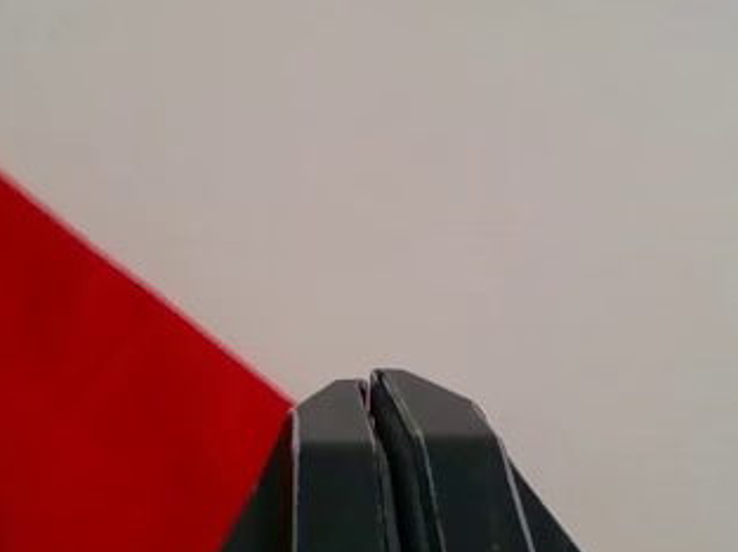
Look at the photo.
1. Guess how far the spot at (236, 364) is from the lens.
~166 millimetres
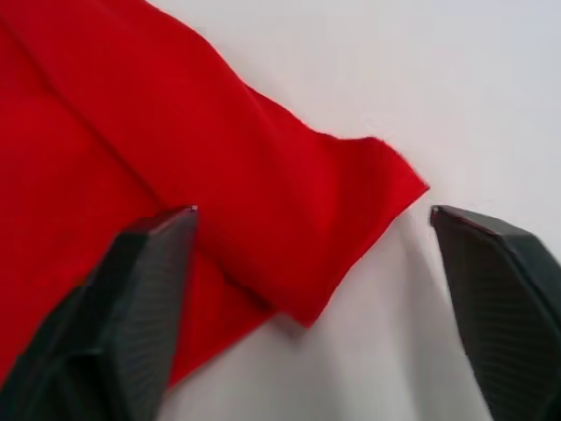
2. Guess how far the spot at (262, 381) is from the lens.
~97 millimetres
